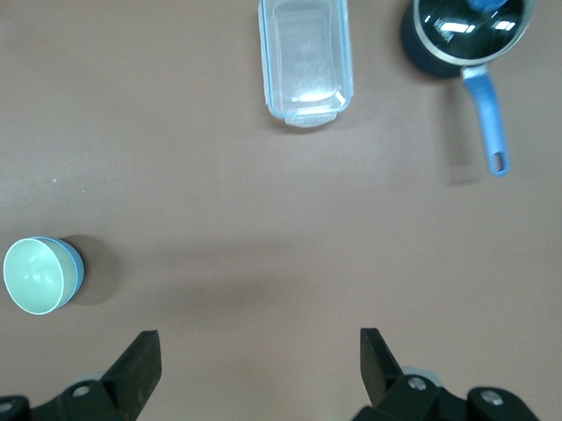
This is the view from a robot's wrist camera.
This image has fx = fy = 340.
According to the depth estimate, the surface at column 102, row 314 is 66.2cm from the camera.
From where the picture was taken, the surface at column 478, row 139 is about 60.4cm away.
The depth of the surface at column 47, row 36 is 61.8cm.
